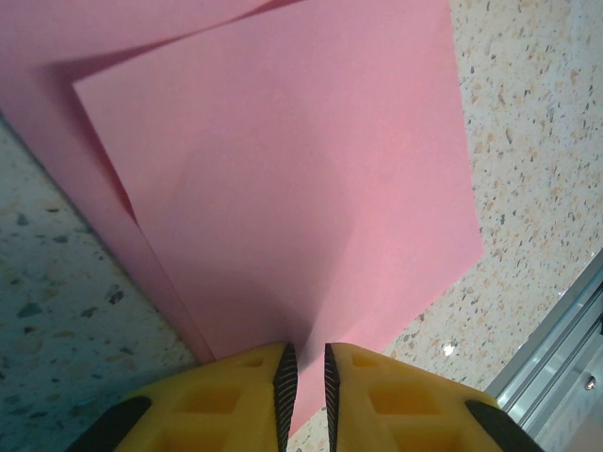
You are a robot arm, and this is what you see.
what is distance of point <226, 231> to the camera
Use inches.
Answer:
2.9 in
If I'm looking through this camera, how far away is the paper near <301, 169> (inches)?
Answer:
3.1 in
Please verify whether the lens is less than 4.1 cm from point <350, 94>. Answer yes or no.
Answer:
No
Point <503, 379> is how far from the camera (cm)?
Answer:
17.4 cm
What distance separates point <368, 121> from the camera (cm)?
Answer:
8.6 cm
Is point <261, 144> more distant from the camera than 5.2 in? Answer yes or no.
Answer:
No
